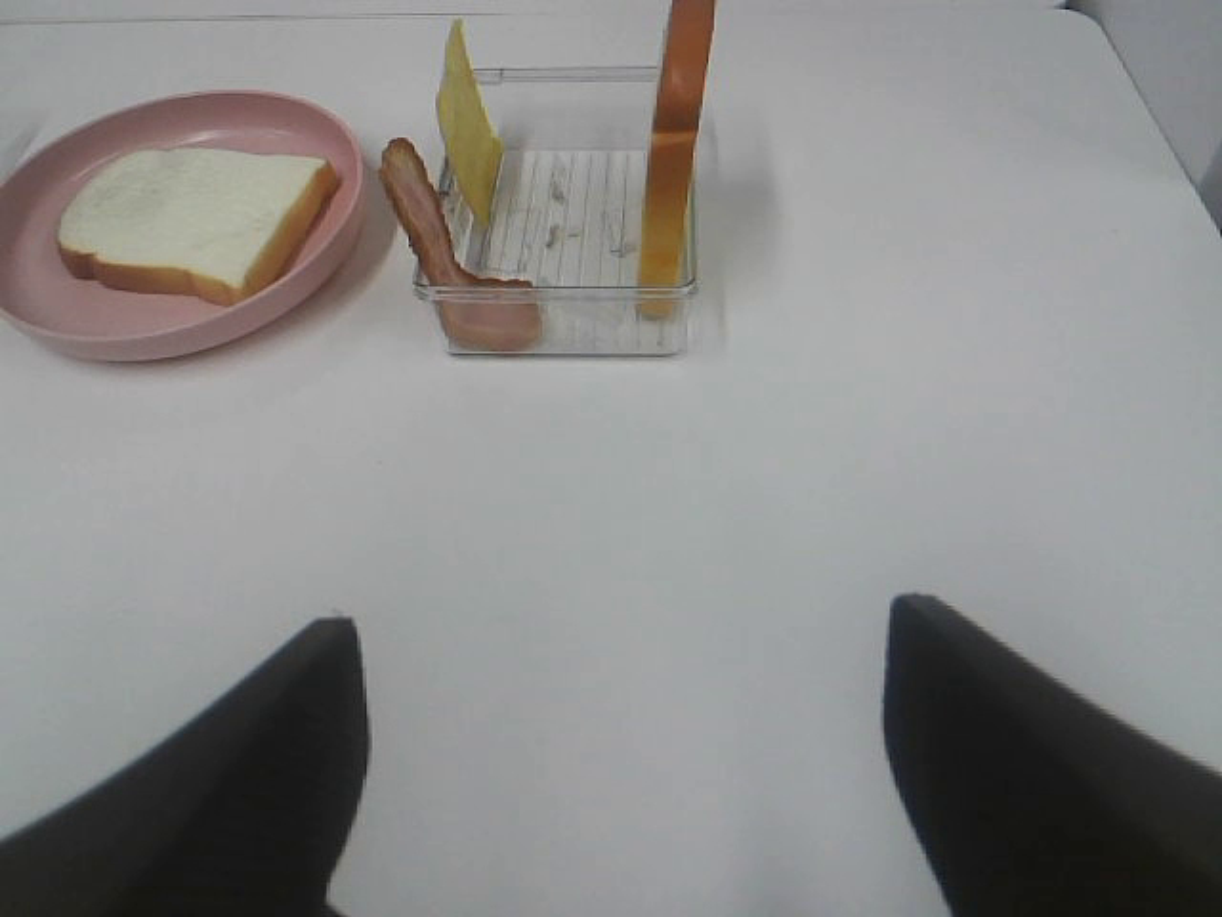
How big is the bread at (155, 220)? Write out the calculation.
Actual span ≈ 13.1 cm
Edges: (63, 213), (307, 234)
Apparent span = √((307 − 63)² + (234 − 213)²) = 245 px
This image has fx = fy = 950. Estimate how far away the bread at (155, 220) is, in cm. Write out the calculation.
Depth = focal length × actual span / apparent span = 950 × 13.1 / 245 = 50.8 cm
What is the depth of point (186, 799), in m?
0.078
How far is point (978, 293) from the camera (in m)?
0.489
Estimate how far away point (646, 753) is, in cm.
34.4
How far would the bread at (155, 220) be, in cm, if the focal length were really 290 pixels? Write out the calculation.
Depth = focal length × actual span / apparent span = 290 × 13.1 / 245 = 15.5 cm
